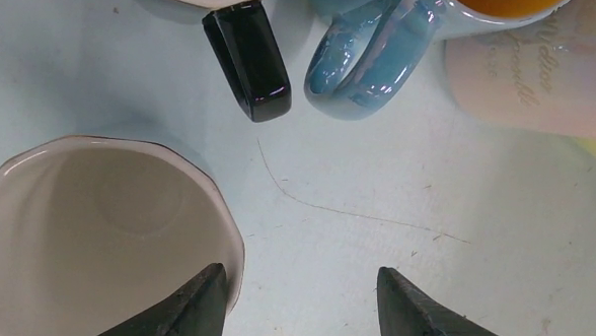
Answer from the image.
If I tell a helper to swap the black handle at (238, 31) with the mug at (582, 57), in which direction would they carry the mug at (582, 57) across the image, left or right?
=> left
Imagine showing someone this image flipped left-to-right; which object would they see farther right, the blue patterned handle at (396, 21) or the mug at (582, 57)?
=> the blue patterned handle
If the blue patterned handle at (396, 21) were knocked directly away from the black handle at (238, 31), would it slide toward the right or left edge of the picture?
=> right
